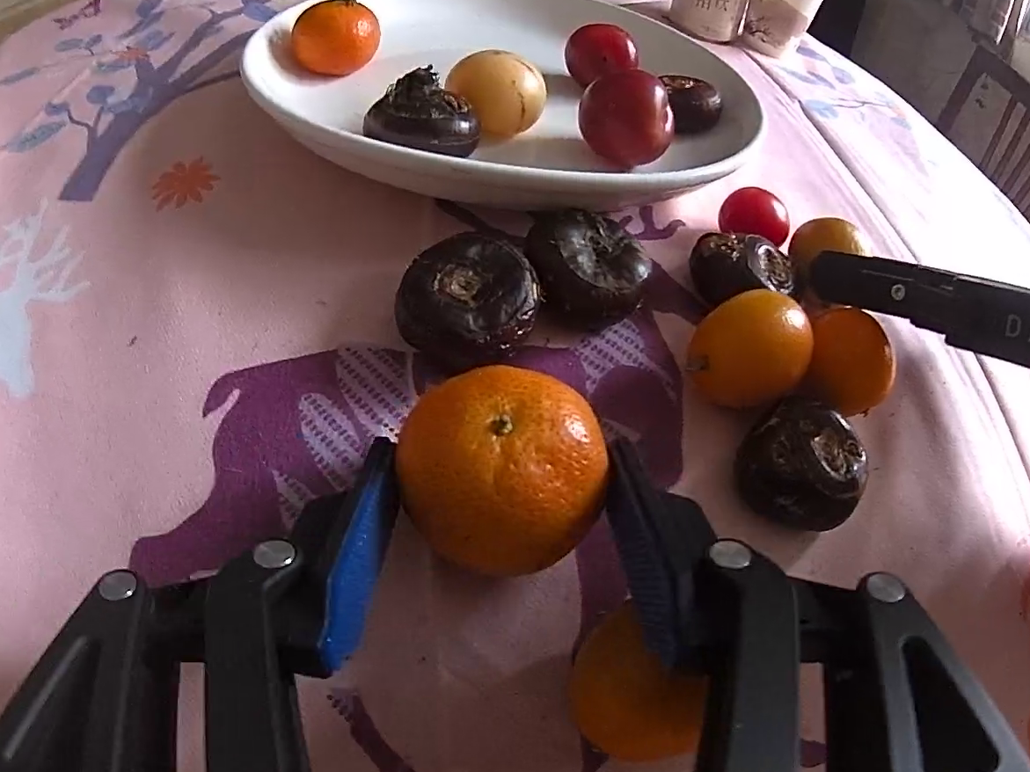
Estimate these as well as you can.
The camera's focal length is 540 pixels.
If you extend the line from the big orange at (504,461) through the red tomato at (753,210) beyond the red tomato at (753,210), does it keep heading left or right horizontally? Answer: Right.
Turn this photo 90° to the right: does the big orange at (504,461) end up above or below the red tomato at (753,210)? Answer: Above.
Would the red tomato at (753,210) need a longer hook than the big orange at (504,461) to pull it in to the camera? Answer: Yes.
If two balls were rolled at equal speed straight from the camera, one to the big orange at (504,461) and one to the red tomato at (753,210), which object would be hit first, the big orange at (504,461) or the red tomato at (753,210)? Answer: The big orange.
